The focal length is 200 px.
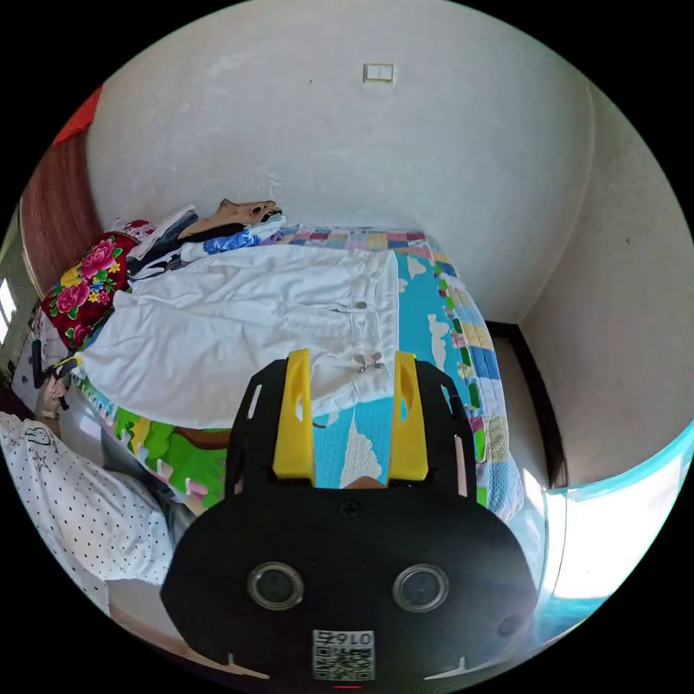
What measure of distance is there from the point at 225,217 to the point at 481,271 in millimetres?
1595

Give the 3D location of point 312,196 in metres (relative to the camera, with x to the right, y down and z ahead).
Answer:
(-0.210, -0.885, 0.941)

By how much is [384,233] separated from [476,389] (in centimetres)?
94.0

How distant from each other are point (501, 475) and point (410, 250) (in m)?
0.887

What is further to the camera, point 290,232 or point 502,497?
point 290,232

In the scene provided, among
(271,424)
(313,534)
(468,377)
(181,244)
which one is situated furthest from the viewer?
(181,244)

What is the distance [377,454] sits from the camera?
320 millimetres

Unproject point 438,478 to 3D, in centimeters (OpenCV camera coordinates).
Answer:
(2.9, 4.1, 5.6)

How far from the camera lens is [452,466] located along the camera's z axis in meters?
0.058

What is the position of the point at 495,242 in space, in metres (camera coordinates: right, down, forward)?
(0.939, -0.714, 1.000)

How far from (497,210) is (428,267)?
78.7 cm

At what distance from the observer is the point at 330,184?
88.5cm

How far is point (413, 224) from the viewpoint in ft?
3.355

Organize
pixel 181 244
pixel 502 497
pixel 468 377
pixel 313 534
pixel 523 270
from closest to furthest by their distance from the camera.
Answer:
1. pixel 313 534
2. pixel 502 497
3. pixel 468 377
4. pixel 181 244
5. pixel 523 270

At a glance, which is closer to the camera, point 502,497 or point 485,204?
point 502,497

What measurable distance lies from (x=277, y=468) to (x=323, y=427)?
0.309 m

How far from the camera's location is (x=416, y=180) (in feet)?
2.689

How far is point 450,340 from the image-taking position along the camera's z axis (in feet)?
1.562

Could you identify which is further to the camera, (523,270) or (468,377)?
(523,270)

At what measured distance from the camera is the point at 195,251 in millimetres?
747

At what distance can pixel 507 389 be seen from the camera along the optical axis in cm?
134.7

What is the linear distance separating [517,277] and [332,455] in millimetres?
1688

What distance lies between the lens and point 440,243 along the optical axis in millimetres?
1082
